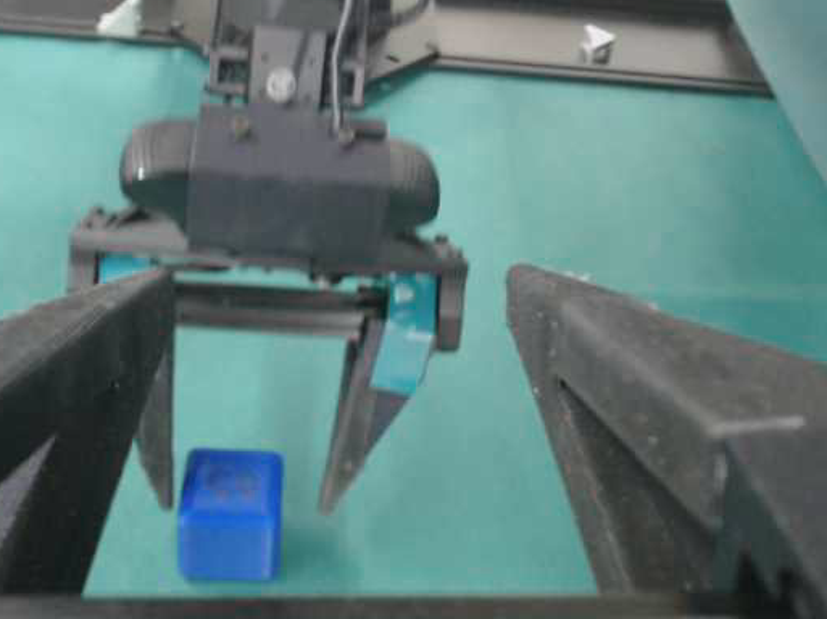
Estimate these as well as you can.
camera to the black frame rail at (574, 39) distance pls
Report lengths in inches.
32 in
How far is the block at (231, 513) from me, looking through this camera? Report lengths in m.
0.38 m
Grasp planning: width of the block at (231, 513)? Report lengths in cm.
4 cm
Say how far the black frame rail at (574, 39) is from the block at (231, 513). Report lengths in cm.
55 cm
